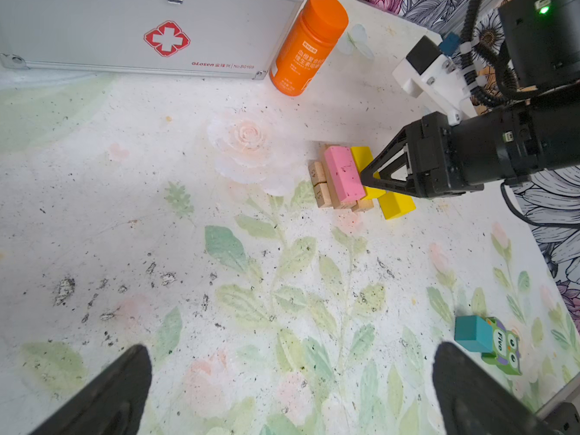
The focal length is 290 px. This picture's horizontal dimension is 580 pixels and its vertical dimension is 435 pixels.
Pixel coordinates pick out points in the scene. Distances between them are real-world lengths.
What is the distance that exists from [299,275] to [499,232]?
0.419 metres

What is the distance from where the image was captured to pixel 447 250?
0.432 metres

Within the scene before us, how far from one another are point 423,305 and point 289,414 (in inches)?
8.30

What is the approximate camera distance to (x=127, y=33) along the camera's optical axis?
25.1 centimetres

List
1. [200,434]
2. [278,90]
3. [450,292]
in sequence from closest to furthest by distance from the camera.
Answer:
[200,434], [278,90], [450,292]

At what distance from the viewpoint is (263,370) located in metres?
0.265

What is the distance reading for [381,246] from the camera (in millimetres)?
374

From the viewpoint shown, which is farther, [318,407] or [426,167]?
[318,407]

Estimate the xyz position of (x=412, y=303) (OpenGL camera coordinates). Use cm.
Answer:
(15.3, -9.9, -36.8)

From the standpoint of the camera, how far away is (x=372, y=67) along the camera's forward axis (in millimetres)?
503

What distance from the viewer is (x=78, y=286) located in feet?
0.734

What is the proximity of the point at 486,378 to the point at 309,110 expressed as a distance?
365 mm

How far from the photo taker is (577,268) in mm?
580

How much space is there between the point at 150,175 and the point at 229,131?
9.8 cm

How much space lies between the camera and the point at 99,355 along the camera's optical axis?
0.217 meters

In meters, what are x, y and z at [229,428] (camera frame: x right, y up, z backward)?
(-0.048, -0.153, -0.241)

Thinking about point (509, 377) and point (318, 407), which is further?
point (509, 377)
